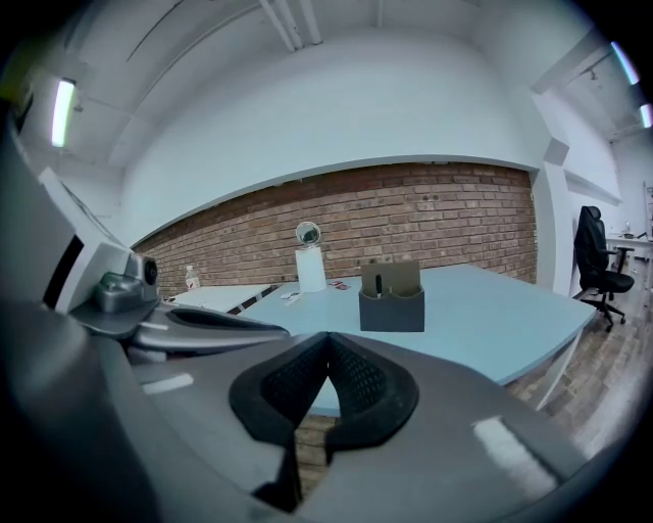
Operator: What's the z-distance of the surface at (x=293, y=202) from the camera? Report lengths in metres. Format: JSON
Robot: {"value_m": 0.942}
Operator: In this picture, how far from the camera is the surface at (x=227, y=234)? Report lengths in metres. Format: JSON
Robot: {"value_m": 1.067}
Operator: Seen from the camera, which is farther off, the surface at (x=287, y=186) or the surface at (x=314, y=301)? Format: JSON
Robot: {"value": "surface at (x=287, y=186)"}
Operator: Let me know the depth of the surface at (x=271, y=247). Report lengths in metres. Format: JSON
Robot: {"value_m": 1.006}
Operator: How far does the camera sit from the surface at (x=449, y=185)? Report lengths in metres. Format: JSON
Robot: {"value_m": 0.751}
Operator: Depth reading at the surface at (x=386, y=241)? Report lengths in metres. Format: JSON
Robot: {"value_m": 0.871}
